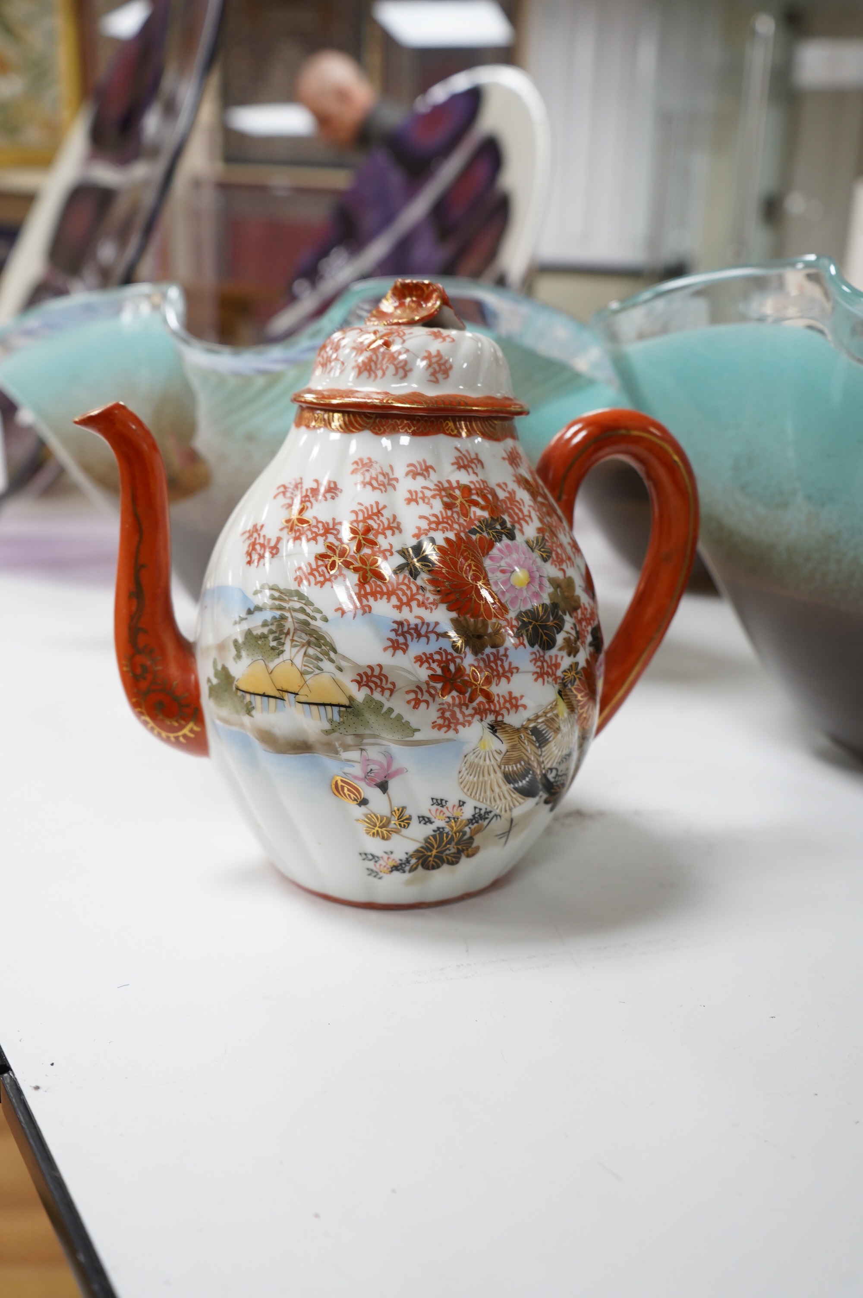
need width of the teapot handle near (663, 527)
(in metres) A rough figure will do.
0.04 m.

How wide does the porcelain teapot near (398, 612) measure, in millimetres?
160 mm.

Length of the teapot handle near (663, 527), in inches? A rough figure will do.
4 in.

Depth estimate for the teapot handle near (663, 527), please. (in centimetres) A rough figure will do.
48 cm.

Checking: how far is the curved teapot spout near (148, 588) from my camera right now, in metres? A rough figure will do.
0.45 m.

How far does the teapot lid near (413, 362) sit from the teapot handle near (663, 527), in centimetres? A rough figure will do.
11 cm.

